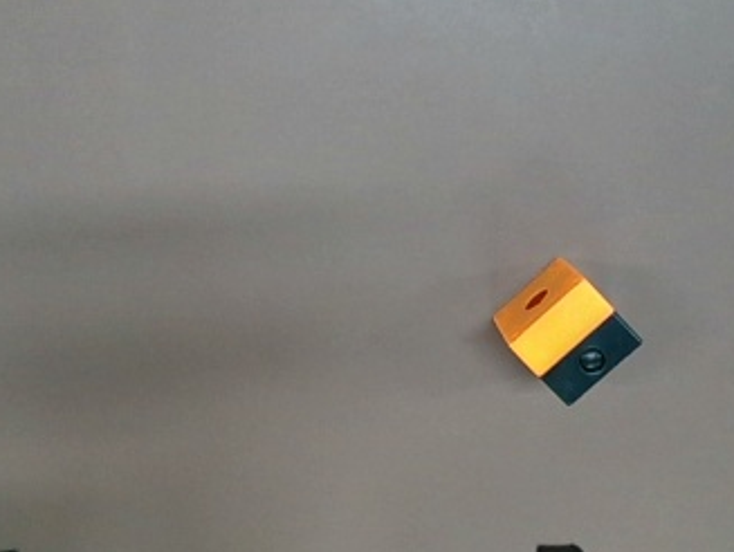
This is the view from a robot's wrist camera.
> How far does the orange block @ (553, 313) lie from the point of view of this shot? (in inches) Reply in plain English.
Roughly 24.2 inches from the viewpoint.
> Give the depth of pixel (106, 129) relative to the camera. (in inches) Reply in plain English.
Roughly 25.5 inches from the viewpoint.
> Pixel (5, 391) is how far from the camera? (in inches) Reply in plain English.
It's 27.4 inches away.
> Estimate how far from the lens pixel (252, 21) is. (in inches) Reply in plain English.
The depth is 24.9 inches.
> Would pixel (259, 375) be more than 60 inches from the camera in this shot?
No.
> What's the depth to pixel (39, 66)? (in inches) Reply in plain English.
25.0 inches or so.
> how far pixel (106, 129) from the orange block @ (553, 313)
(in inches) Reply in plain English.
They're about 14.0 inches apart.
